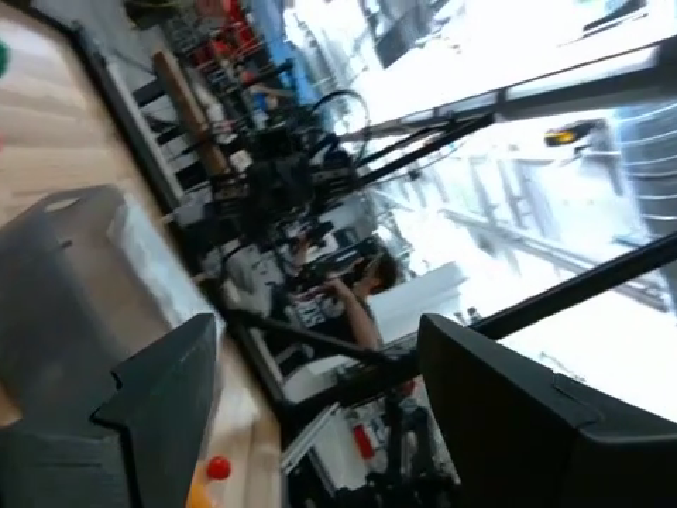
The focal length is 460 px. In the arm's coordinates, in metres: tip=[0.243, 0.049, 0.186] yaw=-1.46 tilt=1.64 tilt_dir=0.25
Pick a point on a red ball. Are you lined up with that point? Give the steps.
Red ball: pixel (217, 466)
Spot straight below the gripper: left of the picture
Gap right in the picture ≈ 0.201 m
Gap up in the picture ≈ 0.324 m
Picture right, in the arm's axes = (cos(yaw), sin(yaw)) = (cos(-1.46), sin(-1.46)) = (0.111, -0.994)
Picture up, in the arm's axes = (-sin(yaw), cos(yaw)) = (0.994, 0.111)
Move = gap right · picture right + gap up · picture up = 0.201 · (0.111, -0.994) + 0.324 · (0.994, 0.111) = (0.344, -0.164) m
Goal = tip + move = (0.243, 0.049) + (0.344, -0.164) = (0.587, -0.115) m
Distance to move = √(0.344² + (-0.164)²) = 0.381 m
Lined up (within 0.02 m)? 0.381 ≥ 0.02, so no
